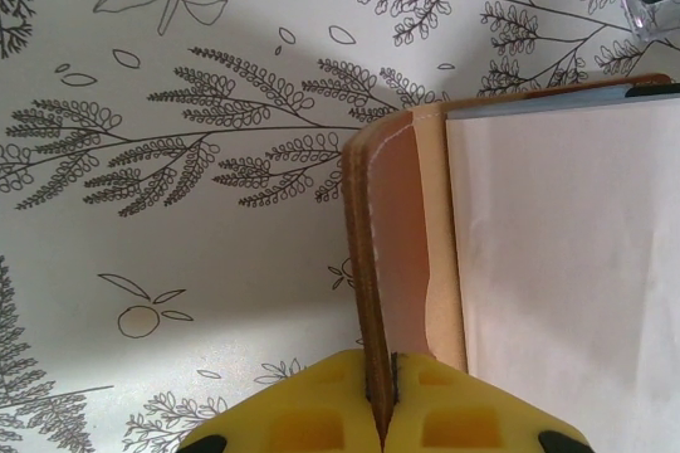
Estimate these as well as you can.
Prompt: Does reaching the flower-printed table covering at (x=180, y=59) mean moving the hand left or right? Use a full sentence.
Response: The flower-printed table covering at (x=180, y=59) is positioned to the gripper's left.

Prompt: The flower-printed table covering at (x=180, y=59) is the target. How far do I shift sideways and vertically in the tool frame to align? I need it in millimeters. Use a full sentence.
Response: To line the gripper up with the flower-printed table covering at (x=180, y=59) in its own frame, it should move 44 millimeters left and 53 millimeters up.

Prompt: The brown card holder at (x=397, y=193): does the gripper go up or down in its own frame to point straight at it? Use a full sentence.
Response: To aim directly at the brown card holder at (x=397, y=193), the end effector must shift, in its own frame, up.

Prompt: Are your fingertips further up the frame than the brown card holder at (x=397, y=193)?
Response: No.

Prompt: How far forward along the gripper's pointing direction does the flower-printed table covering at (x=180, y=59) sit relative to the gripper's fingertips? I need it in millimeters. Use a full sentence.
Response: Ignoring sideways offset, the flower-printed table covering at (x=180, y=59) is ahead of the fingertips along the tool axis by 39 millimeters.

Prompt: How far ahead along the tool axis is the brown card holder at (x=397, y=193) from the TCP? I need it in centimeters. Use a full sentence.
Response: Only counting the approach direction, the brown card holder at (x=397, y=193) is forward of the fingertip plane by 3.6 centimeters.

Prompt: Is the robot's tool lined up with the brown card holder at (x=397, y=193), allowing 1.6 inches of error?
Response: yes

